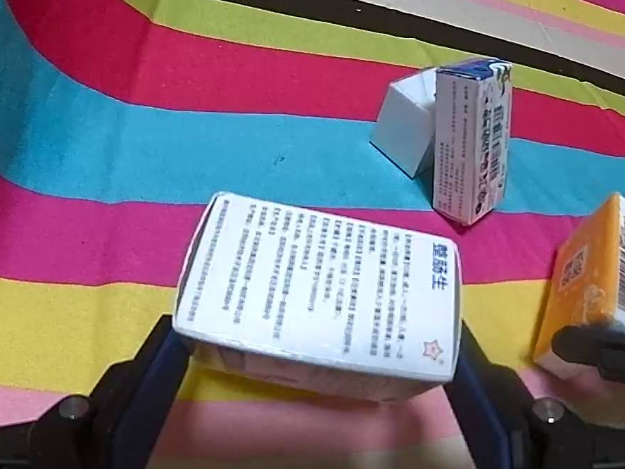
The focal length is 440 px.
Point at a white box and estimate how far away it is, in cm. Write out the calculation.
Position in the image: (320, 294)
Opposite edges: (181, 272), (461, 330)
Apparent size = sqrt((461 - 181)^2 + (330 - 272)^2) = 286 px
Actual size: about 6.5 cm
Depth = focal length * actual size / apparent size = 440 * 6.5 / 286 = 10.0 cm
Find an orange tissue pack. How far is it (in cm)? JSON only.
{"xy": [591, 286], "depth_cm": 13.8}
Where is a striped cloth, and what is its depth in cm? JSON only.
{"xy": [110, 121], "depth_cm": 19.2}
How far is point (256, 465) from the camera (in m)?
0.12
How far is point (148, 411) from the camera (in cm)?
8.1
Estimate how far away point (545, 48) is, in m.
0.37
